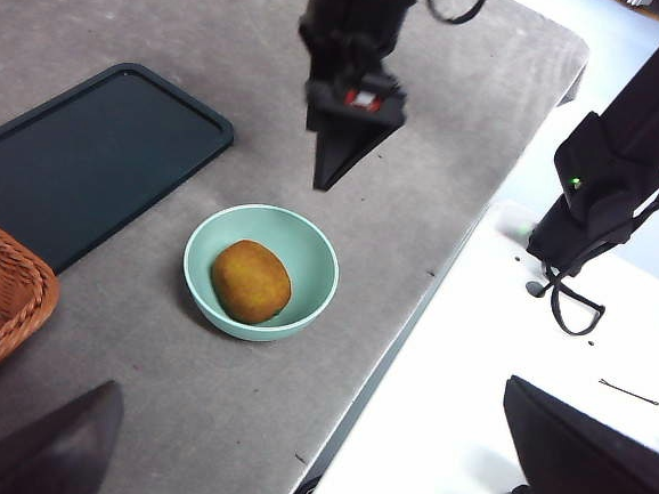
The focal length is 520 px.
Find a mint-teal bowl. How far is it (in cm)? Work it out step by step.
Pixel: (290, 235)
Edges: (209, 320), (308, 220)
Span in the image = sqrt((308 - 209)**2 + (320 - 220)**2) = 141 px
True span ~ 12.1 cm
Depth = focal length * true span / span in the image = 520 * 12.1 / 141 = 44.6 cm
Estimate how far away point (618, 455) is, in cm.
8.4
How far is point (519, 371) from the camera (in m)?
0.460
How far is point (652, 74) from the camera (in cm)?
37.9
